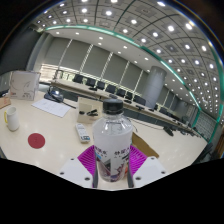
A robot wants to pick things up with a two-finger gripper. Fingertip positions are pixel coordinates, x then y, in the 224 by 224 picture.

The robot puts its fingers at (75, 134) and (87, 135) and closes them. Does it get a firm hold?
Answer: Yes

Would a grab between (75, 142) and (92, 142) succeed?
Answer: No

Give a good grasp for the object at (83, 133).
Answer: [[73, 133], [89, 134]]

